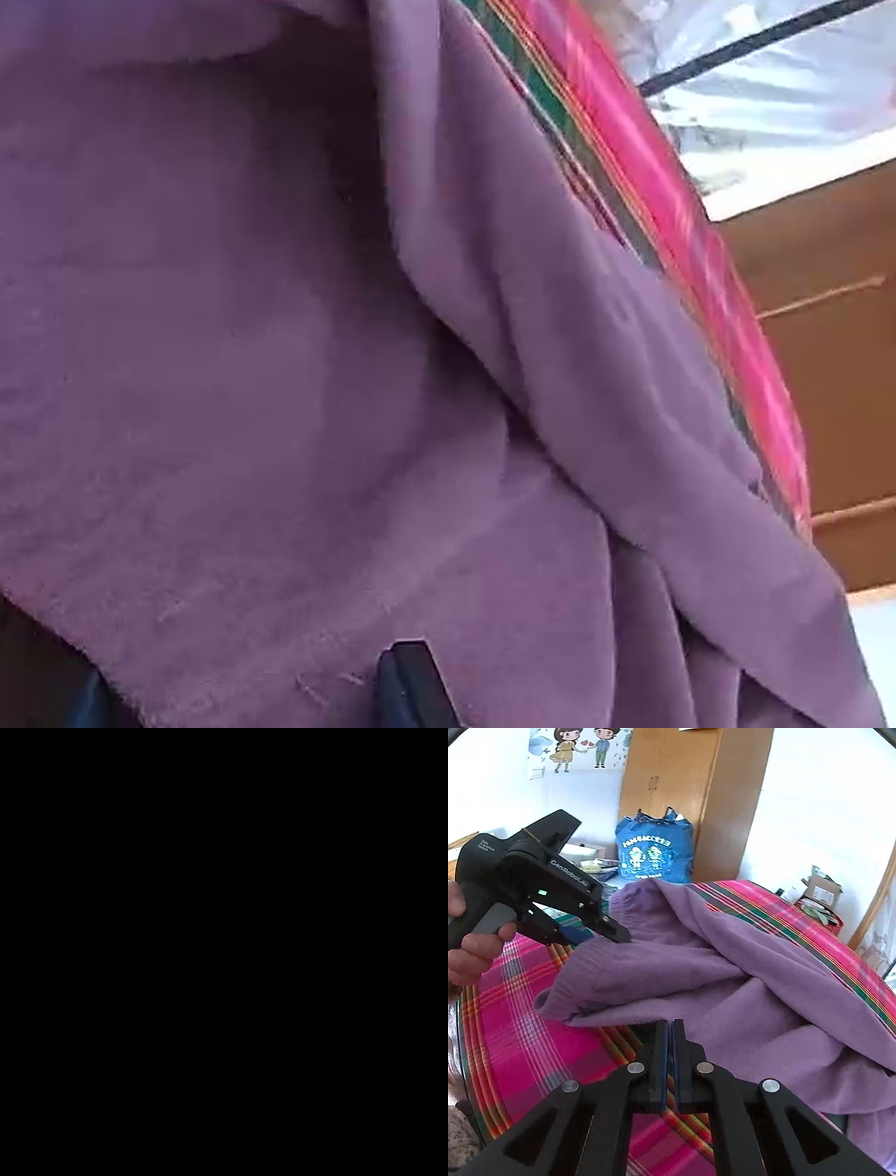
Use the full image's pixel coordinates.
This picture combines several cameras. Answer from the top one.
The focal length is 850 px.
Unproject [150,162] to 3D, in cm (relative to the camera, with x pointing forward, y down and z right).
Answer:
(15.5, -4.0, -5.6)

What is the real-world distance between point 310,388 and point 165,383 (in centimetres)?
3.3

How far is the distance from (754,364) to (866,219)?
1.280 meters

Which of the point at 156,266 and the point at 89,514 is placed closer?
the point at 89,514

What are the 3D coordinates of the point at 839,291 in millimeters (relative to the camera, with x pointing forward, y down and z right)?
(1623, -159, 819)

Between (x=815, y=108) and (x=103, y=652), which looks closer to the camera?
(x=103, y=652)

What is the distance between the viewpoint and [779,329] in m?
1.662

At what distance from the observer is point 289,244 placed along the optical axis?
17.7cm

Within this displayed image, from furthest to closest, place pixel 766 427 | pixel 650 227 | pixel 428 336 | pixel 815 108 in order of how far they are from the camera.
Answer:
1. pixel 815 108
2. pixel 766 427
3. pixel 650 227
4. pixel 428 336

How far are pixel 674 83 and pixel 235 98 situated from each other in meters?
1.824

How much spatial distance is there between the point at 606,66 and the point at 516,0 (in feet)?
0.448

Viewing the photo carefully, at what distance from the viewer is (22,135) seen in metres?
0.132

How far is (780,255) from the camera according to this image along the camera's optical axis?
1.813 metres

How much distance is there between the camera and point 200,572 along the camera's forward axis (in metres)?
0.136

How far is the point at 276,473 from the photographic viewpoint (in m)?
0.155

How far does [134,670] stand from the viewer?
0.121 metres

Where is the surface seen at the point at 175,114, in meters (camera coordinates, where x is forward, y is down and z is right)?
(0.160, -0.052, -0.053)

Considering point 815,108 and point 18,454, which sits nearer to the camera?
point 18,454

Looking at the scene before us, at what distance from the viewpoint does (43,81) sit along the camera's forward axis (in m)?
0.136

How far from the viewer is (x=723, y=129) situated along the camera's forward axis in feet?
6.161

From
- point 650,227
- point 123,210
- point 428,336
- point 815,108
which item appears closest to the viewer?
point 123,210

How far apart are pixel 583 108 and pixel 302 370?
0.349 metres

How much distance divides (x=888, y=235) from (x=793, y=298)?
270 millimetres
